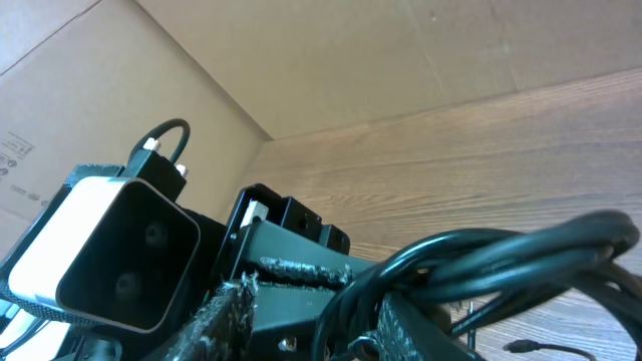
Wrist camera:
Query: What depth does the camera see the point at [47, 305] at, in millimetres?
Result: Looks like 86 millimetres.
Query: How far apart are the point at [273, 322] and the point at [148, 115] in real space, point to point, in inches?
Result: It comes to 41.6 inches.
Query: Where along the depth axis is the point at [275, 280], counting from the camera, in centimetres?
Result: 12.9 centimetres.
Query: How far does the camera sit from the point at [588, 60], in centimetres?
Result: Approximately 57.9 centimetres.
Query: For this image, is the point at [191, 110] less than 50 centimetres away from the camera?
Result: no
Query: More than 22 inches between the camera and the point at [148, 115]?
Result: yes
